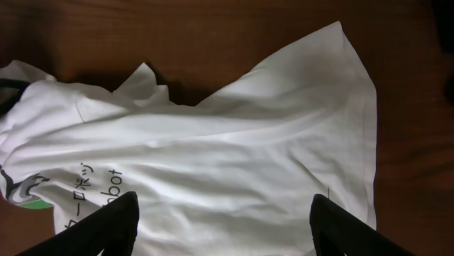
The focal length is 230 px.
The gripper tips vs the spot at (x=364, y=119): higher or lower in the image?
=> lower
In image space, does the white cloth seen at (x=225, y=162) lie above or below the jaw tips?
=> above
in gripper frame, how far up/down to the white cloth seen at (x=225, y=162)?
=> 8.1 cm down
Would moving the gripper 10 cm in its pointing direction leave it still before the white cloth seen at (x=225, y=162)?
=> yep
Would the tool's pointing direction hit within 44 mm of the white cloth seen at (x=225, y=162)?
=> nope
